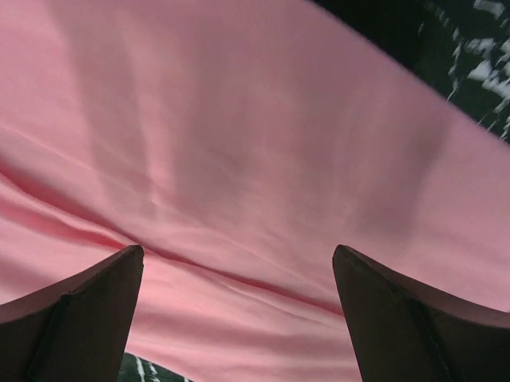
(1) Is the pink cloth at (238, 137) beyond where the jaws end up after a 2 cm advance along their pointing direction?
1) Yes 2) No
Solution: 1) Yes
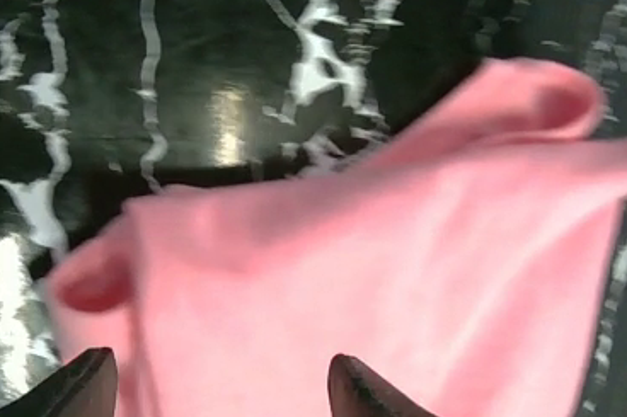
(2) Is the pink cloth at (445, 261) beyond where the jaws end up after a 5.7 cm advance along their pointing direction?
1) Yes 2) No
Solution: 1) Yes
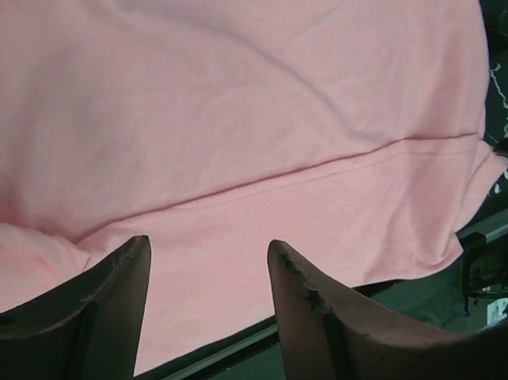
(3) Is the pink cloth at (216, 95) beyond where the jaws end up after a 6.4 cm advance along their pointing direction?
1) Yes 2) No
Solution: 1) Yes
